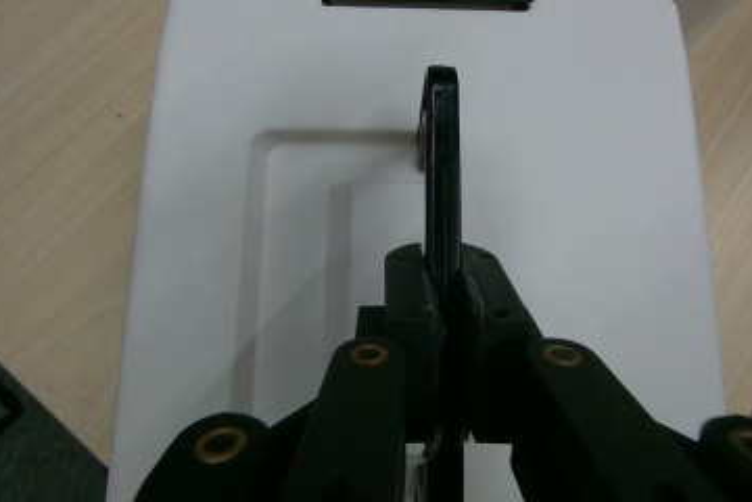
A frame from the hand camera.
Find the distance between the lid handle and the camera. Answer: 9.5 cm
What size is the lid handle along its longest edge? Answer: 5.0 cm
